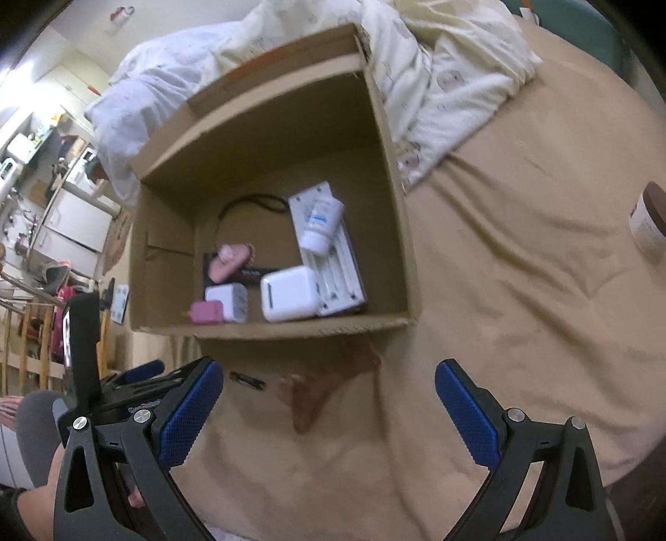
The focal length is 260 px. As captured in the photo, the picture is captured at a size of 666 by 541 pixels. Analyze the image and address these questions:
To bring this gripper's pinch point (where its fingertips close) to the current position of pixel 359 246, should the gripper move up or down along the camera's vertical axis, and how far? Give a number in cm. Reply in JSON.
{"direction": "up", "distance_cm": 7.5}

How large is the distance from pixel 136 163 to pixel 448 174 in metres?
0.370

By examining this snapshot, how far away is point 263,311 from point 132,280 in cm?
16.5

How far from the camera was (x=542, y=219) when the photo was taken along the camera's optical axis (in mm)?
175

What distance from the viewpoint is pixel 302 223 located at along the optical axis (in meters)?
0.232

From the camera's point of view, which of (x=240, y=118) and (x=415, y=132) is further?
(x=415, y=132)

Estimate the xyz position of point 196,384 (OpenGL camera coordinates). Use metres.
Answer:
(-0.051, -0.036, -0.082)

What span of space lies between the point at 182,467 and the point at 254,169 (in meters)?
0.393

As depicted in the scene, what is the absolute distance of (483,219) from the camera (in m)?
0.205

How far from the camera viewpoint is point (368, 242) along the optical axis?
231mm

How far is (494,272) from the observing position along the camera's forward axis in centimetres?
19.1

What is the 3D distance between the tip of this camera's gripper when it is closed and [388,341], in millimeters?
92

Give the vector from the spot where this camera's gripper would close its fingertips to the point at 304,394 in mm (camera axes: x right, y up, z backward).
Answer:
(-26, -59, -88)

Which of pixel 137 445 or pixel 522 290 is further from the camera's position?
pixel 522 290

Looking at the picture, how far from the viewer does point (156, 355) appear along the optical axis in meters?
0.310

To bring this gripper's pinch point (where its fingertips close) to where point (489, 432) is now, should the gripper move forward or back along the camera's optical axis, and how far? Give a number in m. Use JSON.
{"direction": "back", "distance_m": 0.071}

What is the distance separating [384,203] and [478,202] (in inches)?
3.75

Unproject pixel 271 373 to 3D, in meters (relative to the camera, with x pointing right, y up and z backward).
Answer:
(-0.059, -0.083, -0.237)

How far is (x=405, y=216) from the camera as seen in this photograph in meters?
0.126

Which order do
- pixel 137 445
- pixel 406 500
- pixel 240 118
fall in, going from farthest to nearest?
1. pixel 240 118
2. pixel 406 500
3. pixel 137 445

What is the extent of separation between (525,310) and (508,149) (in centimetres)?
18.5

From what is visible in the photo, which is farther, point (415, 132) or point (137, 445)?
point (415, 132)

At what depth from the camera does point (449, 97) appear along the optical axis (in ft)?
0.726

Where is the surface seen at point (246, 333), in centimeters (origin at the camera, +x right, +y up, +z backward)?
(-5.6, -2.9, -16.0)

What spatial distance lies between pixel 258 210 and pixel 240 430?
0.245m

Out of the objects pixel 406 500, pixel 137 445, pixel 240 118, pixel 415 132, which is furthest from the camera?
pixel 415 132

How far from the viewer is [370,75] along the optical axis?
0.134m
